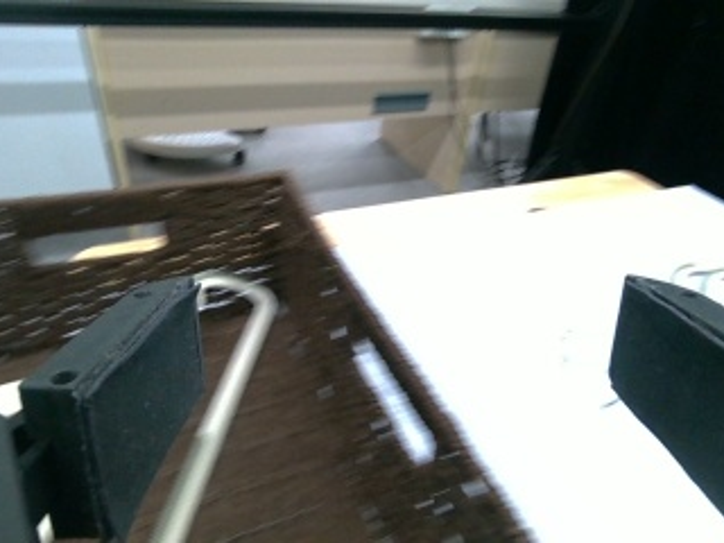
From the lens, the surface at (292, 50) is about 139.0 cm away.
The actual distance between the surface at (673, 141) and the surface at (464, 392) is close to 134.7 cm.
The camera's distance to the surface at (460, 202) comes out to 64.1 cm.
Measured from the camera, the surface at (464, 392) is 36.3 cm away.
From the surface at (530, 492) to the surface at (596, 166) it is 153.4 cm.
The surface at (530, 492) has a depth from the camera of 30.4 cm.
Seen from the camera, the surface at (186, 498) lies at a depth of 27.2 cm.
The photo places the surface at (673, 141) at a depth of 136.1 cm.
